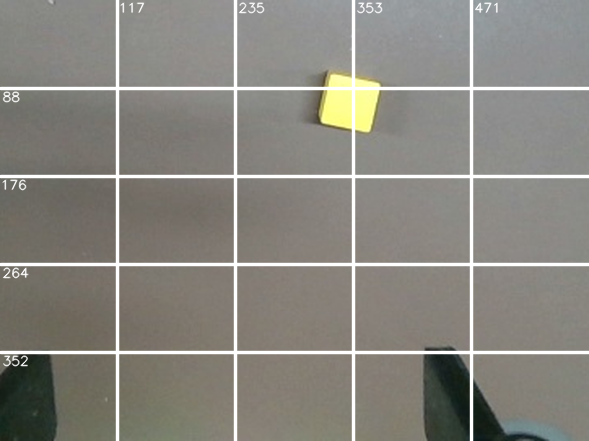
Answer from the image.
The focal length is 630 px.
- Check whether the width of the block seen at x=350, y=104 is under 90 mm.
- yes
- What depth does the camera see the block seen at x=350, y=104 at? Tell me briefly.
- Estimated at 618 mm.
